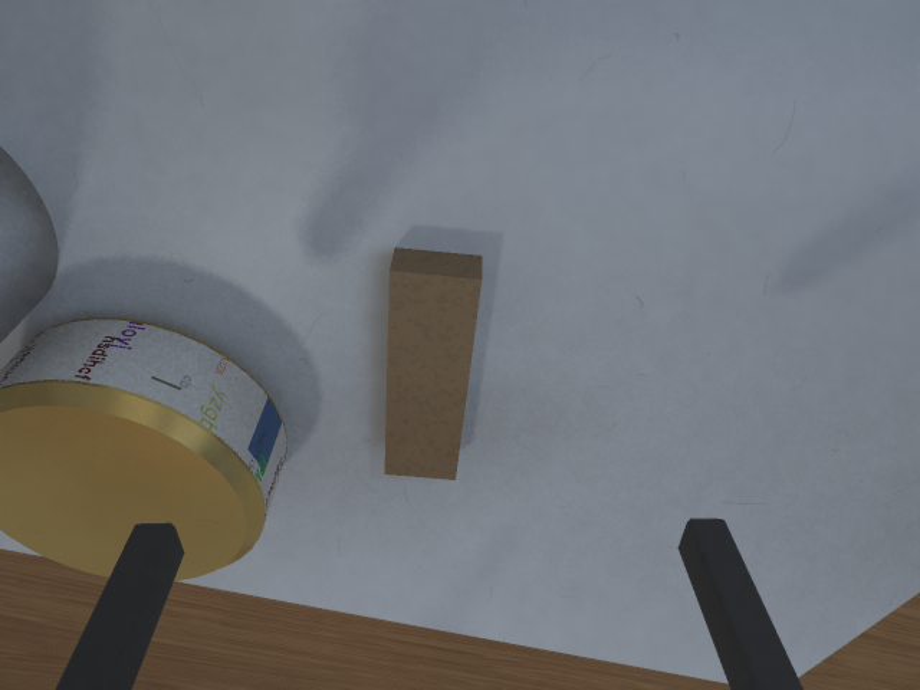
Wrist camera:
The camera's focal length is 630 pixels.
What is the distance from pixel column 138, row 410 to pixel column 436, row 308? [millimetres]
78
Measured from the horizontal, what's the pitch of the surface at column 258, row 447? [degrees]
90
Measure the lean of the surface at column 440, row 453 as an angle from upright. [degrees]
90
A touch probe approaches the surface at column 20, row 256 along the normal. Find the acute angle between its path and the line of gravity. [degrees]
89
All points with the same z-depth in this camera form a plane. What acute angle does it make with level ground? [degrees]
38
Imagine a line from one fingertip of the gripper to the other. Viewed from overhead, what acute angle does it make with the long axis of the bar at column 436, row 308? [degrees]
86
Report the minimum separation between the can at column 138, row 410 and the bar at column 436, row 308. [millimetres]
32
